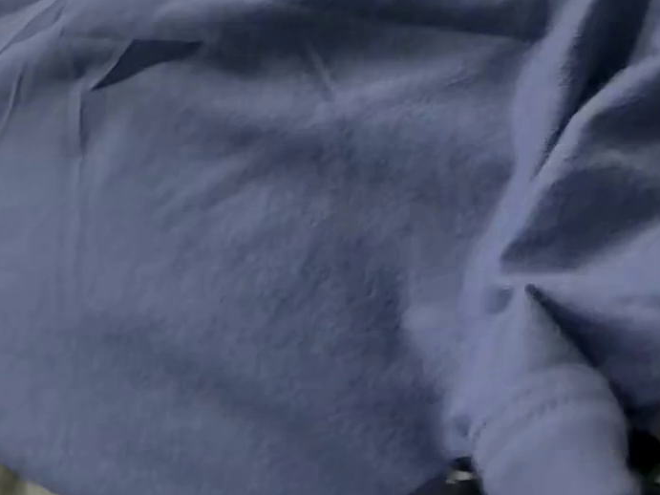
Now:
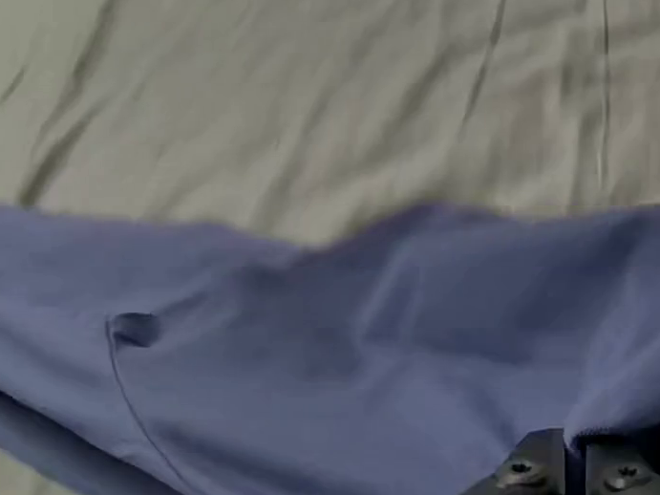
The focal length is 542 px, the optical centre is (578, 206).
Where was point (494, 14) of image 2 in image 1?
out of view
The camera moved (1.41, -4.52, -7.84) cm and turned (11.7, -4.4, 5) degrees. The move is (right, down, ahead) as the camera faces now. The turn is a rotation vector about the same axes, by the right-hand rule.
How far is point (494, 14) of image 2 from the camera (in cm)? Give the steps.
Match in image 1: out of view, so can't triangulate
Depth ≈ 36.5 cm
